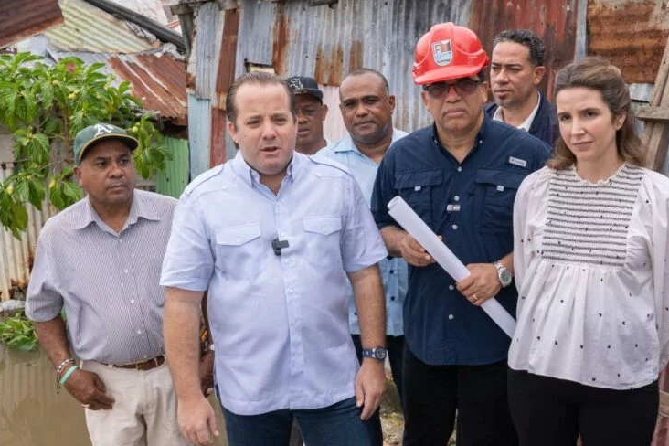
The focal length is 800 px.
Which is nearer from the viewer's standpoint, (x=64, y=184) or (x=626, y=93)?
(x=626, y=93)

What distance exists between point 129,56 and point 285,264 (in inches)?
405

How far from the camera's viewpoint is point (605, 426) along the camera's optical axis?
2.46 meters

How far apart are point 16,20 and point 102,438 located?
9.62 metres

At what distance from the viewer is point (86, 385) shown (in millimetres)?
3405

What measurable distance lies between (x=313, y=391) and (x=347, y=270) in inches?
18.7

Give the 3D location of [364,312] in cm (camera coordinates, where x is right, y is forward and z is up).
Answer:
(11, 303, -34)

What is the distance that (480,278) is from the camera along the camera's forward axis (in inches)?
110

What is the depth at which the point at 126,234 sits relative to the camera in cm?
349

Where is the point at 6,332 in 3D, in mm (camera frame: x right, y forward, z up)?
(-3670, 9356, -1231)

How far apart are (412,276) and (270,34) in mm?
5780

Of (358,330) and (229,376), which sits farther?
(358,330)

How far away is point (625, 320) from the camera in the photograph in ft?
7.89

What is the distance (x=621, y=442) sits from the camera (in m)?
2.44

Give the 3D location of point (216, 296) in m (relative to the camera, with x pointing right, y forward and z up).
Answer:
(-0.42, 2.89, -0.26)

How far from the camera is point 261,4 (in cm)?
847

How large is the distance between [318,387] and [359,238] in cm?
57

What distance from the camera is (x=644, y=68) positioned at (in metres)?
4.09

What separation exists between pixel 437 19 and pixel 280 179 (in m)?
3.28

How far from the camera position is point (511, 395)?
2.66 metres

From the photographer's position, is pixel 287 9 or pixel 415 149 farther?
pixel 287 9

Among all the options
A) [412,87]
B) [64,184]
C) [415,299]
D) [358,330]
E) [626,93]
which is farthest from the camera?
[64,184]

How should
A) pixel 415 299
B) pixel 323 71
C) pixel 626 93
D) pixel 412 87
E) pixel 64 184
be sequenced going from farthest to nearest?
pixel 64 184 → pixel 323 71 → pixel 412 87 → pixel 415 299 → pixel 626 93
